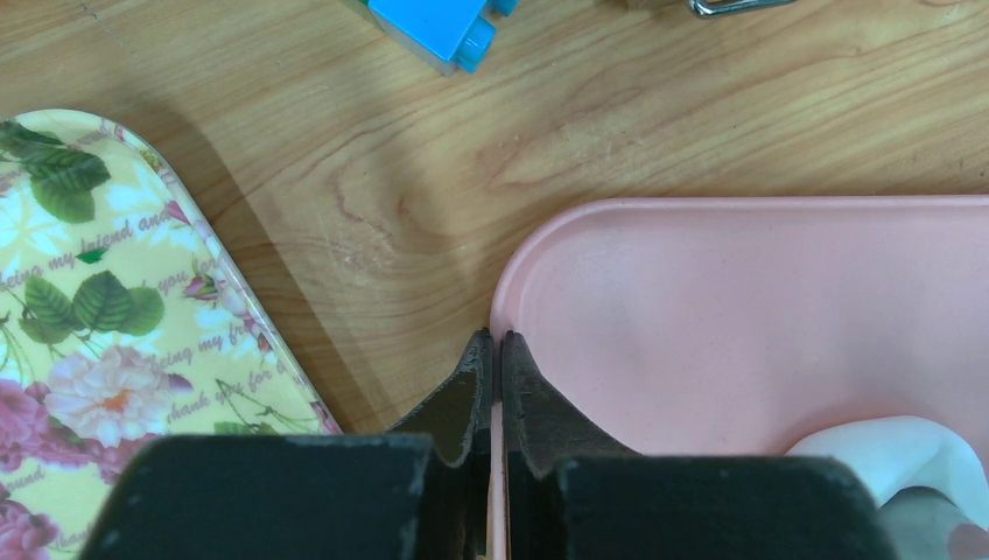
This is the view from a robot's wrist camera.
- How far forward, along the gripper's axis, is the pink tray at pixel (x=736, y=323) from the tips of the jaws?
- 8 mm
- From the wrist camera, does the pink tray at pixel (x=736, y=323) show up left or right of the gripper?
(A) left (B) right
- (B) right
